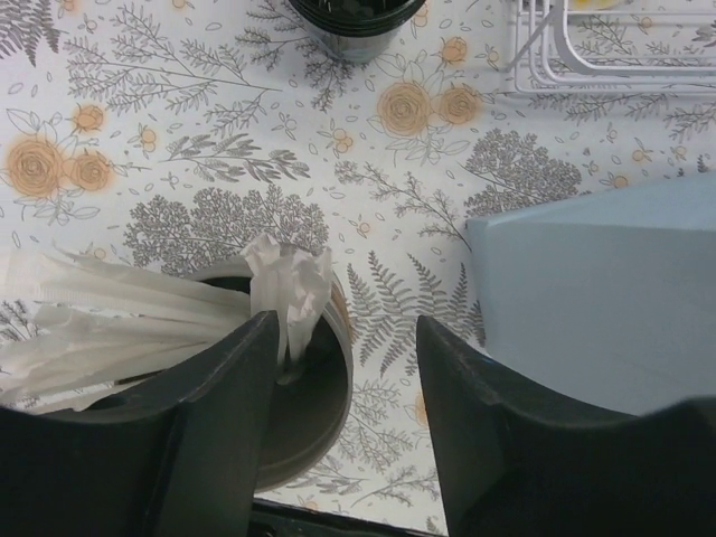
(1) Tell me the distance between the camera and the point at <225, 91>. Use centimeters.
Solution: 32.2 centimetres
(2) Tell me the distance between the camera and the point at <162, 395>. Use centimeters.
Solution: 7.9 centimetres
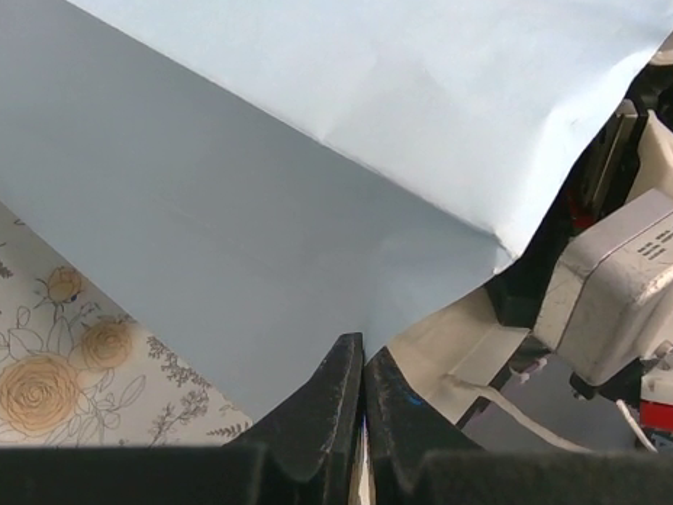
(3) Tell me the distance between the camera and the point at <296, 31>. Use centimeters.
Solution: 15.1 centimetres
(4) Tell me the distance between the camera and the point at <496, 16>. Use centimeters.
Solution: 14.9 centimetres
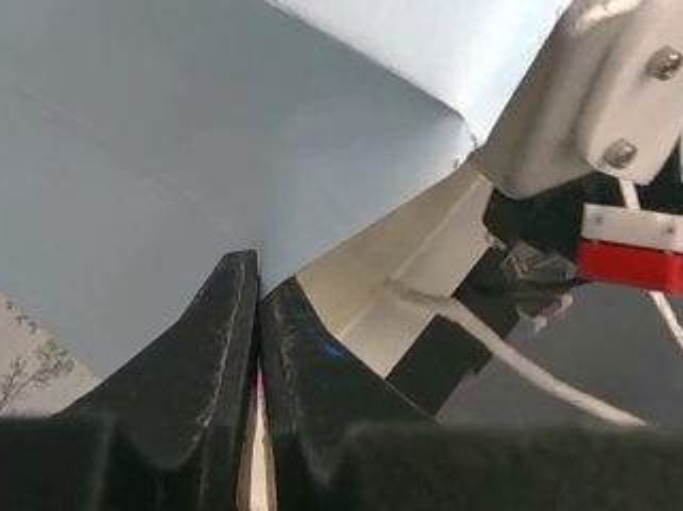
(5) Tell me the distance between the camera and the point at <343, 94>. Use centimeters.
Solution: 11.8 centimetres
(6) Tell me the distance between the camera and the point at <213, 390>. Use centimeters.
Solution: 8.7 centimetres
